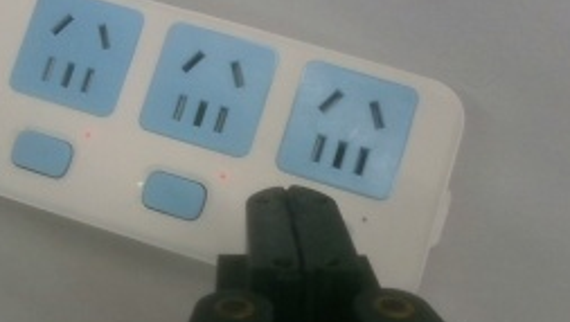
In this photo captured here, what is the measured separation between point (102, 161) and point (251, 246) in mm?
75

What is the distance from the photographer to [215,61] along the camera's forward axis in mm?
145

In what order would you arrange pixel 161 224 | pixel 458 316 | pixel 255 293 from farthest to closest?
pixel 458 316 > pixel 161 224 > pixel 255 293

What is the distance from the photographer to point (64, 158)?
0.139m

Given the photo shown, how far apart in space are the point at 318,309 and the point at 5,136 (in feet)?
0.370

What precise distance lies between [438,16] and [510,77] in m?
0.033

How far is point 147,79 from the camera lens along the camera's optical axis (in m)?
0.144

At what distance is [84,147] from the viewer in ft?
0.460

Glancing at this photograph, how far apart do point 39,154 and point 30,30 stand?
38mm

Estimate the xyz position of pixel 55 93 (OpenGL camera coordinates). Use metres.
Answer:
(-0.069, 0.020, -0.142)

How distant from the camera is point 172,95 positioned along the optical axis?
0.143m

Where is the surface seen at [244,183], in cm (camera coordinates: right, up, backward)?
(-1.2, -0.7, -14.0)

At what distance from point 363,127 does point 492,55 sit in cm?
6.8

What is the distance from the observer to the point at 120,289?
0.533 feet

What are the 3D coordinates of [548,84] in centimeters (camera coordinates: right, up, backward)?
(9.1, 2.6, -18.0)

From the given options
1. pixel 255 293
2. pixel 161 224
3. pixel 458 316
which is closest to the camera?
pixel 255 293

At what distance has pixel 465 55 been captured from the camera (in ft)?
0.591

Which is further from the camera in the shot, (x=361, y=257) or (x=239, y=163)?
(x=239, y=163)

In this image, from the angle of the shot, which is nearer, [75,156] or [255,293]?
[255,293]

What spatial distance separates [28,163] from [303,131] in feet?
0.267

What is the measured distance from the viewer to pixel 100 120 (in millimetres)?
141

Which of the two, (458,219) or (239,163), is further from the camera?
(458,219)

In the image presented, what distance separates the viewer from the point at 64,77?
0.468 feet
